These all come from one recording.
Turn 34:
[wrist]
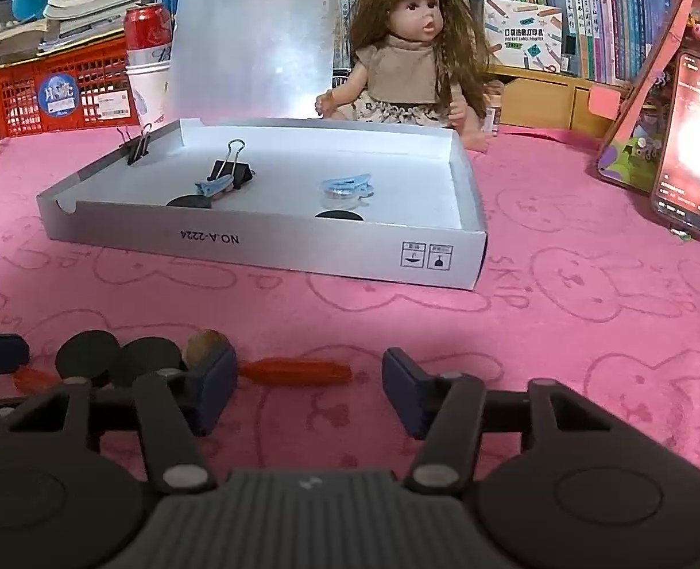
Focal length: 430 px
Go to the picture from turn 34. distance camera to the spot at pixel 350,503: 2 inches.
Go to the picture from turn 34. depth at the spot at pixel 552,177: 16 inches.
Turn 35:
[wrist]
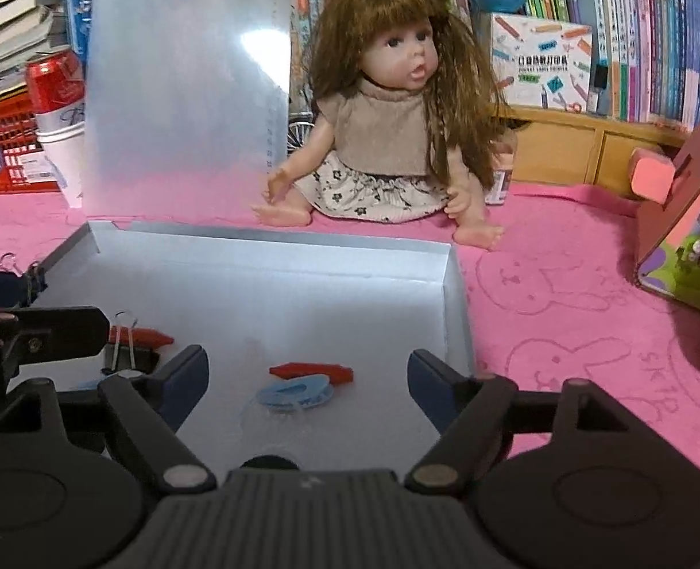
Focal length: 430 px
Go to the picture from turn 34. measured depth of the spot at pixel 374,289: 9 inches.
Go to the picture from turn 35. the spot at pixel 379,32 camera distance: 11 inches.
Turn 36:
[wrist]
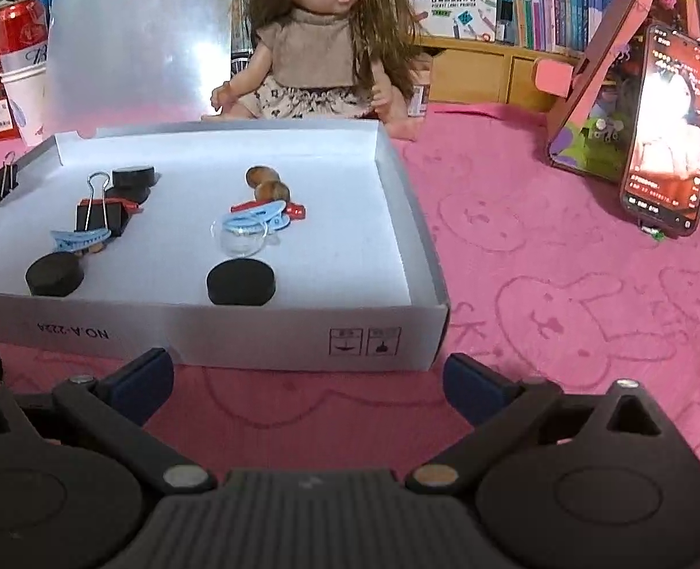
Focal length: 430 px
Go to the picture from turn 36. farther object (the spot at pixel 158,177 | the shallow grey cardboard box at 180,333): The spot at pixel 158,177.
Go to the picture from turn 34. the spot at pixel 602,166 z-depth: 15 inches.
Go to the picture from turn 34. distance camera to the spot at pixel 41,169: 16 inches.
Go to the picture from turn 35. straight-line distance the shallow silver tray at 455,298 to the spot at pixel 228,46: 12 inches.
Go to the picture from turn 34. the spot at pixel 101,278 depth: 9 inches.
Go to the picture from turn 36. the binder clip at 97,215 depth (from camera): 9 inches.
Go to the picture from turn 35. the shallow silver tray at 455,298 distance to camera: 10 inches.
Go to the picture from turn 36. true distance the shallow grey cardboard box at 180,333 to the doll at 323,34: 14 inches.
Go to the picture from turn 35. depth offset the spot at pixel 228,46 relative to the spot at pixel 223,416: 6 inches.
